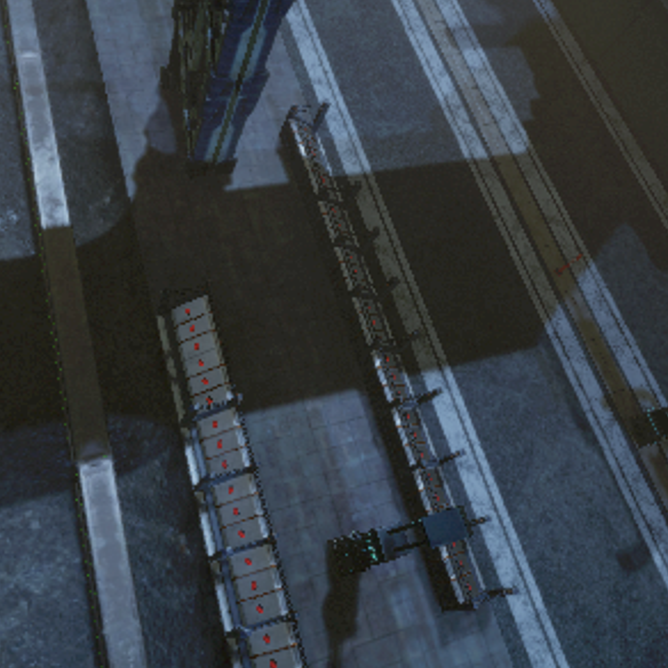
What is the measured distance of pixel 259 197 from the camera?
16800 mm

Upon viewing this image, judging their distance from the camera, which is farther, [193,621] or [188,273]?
[188,273]

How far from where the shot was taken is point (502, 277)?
59.6ft

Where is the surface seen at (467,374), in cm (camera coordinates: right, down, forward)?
(287, 71, 1694)

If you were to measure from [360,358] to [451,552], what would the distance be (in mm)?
3982

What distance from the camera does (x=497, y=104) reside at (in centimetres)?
2027

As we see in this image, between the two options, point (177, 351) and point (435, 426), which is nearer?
point (177, 351)

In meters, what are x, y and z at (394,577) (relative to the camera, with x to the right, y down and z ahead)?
(1.03, 4.34, 14.93)

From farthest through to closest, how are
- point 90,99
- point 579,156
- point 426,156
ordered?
point 579,156 → point 426,156 → point 90,99

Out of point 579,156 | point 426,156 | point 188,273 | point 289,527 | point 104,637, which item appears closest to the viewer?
point 104,637

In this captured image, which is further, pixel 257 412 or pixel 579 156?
pixel 579 156

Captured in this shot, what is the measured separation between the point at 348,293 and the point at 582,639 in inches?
306

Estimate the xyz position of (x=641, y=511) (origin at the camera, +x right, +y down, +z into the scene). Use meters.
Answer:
(6.37, 3.49, 17.12)

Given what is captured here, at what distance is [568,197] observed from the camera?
1978 cm

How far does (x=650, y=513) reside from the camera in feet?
56.4

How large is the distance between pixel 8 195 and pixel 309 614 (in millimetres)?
10780

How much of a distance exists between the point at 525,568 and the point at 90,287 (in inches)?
415

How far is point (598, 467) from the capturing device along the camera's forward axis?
1716 cm

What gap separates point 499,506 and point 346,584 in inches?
143

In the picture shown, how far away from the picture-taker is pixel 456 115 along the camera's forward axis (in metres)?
19.6

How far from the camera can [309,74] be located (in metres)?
18.6

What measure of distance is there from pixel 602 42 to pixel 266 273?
1329 centimetres

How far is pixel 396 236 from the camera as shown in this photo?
1763cm
